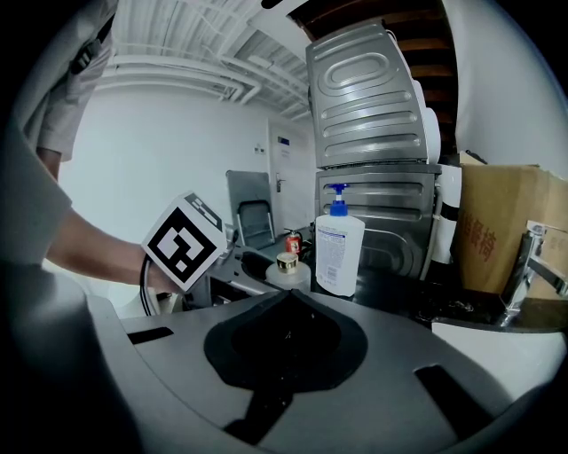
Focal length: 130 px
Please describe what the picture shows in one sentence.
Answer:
The picture shows a wide-angle view of a white-walled room in which a white pump bottle with a blue top stands before stacked metal appliances, with a cardboard box to the right and a person's arm beside a black-and-white square marker to the left.
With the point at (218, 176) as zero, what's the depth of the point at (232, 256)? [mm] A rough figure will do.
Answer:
-1359 mm
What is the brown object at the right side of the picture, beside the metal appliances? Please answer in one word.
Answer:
Box
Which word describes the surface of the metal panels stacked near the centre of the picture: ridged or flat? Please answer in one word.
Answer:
Ridged
